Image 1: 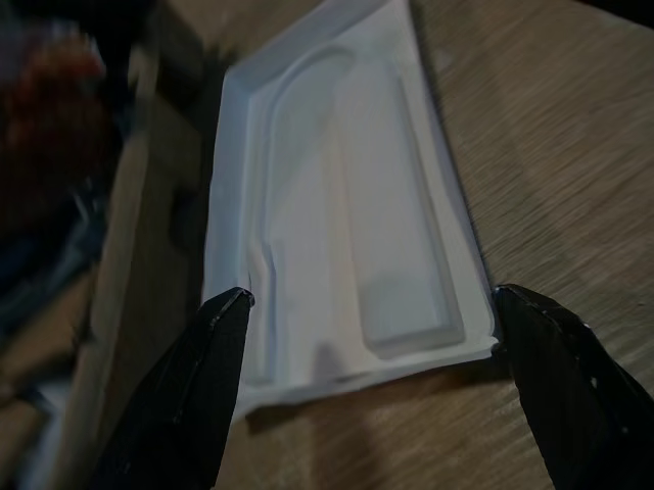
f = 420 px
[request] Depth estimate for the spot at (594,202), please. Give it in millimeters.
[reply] about 120 millimeters
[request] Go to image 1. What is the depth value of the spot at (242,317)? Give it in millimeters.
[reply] about 100 millimeters
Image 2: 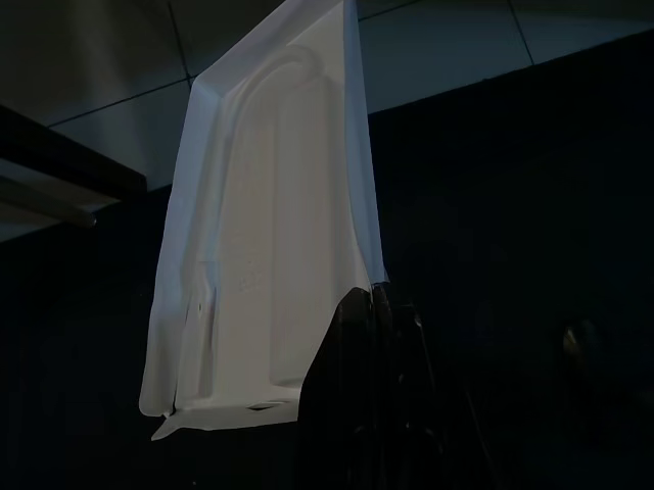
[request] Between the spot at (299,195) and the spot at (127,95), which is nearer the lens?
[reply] the spot at (299,195)
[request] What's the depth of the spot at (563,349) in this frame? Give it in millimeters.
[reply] about 613 millimeters
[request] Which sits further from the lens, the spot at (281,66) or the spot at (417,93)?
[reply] the spot at (417,93)
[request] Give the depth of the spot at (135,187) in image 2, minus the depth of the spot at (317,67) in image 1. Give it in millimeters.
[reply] 469 millimeters
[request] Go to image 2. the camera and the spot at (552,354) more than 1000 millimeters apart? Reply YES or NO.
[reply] NO
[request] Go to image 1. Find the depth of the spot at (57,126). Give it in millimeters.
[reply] about 199 millimeters
